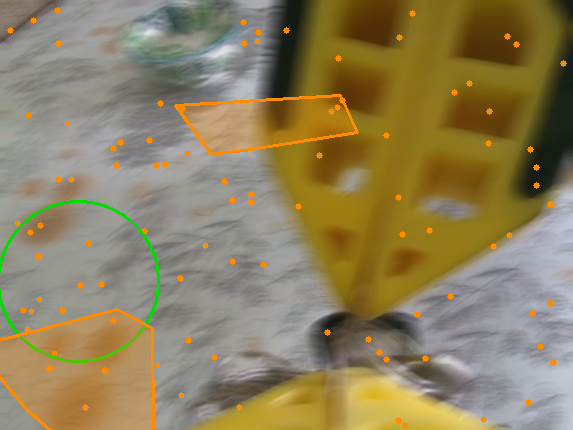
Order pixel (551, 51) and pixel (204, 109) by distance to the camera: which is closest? pixel (551, 51)
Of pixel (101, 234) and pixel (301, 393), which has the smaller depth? pixel (301, 393)
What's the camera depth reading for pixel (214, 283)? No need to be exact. 36 centimeters
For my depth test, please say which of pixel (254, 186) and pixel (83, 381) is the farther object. pixel (254, 186)
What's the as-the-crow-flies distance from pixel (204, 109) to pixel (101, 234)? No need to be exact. 16 centimeters
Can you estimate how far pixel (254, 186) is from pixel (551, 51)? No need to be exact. 35 centimeters
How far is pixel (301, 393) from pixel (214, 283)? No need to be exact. 28 centimeters
